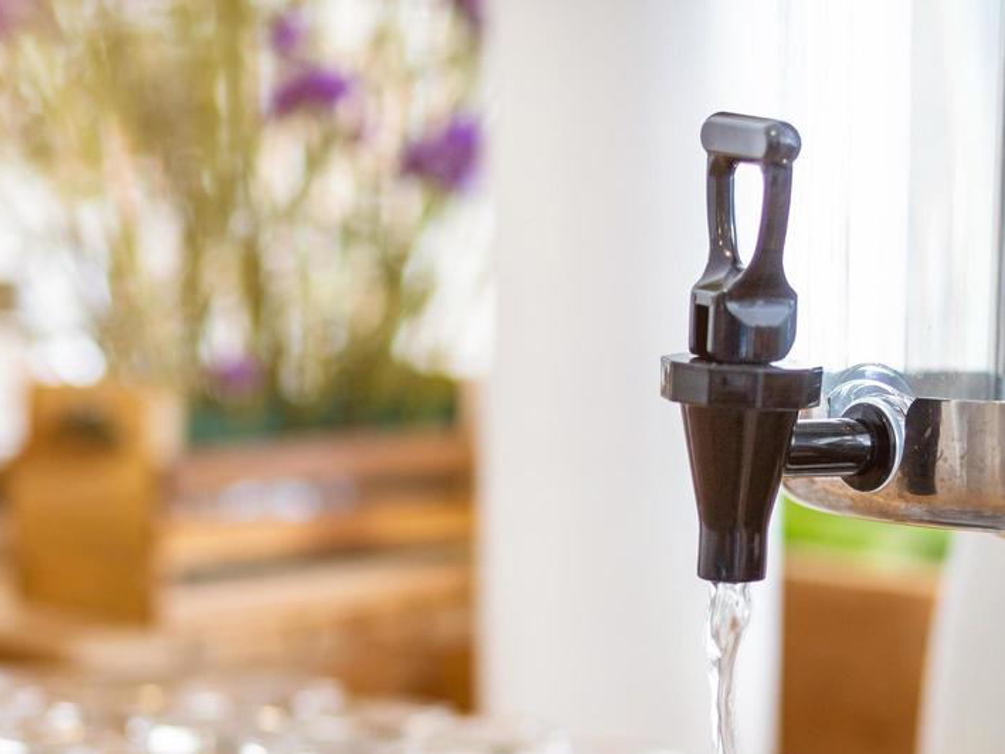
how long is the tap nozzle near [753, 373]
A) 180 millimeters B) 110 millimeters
B)
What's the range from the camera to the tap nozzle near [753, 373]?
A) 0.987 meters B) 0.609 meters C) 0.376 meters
A)
